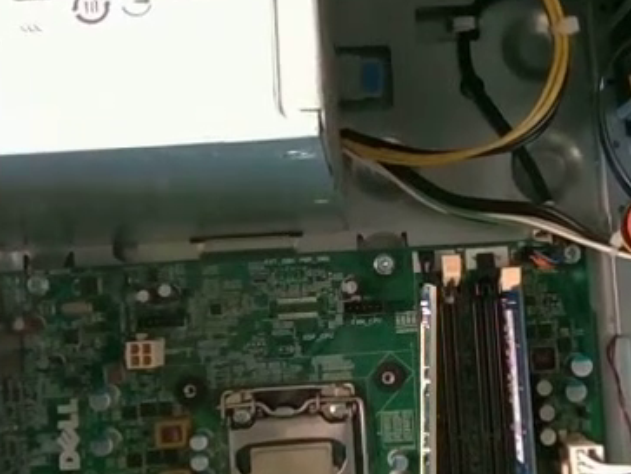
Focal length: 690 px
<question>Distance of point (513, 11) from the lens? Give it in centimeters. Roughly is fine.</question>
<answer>28 cm.</answer>
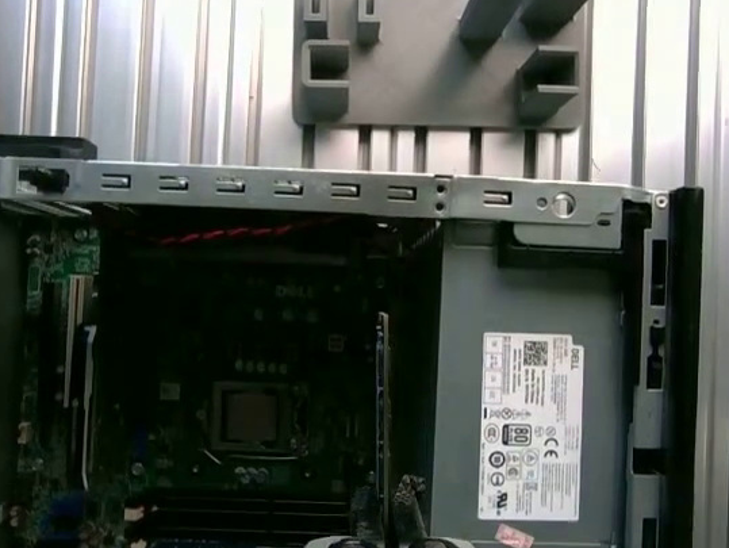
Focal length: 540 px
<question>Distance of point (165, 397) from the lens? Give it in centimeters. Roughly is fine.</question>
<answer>35 cm.</answer>
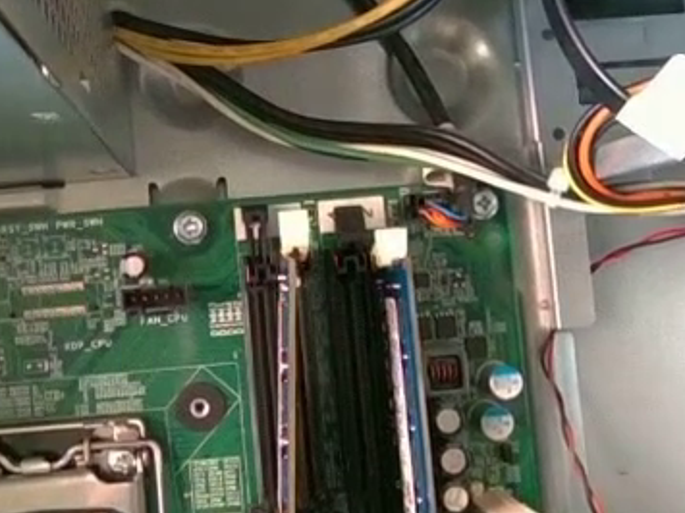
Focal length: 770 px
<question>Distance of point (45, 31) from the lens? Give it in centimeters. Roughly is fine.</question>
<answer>9 cm.</answer>
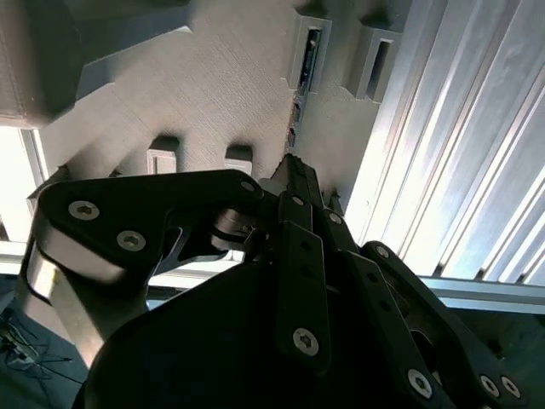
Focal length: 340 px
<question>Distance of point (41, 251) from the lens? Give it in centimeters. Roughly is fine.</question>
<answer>8 cm.</answer>
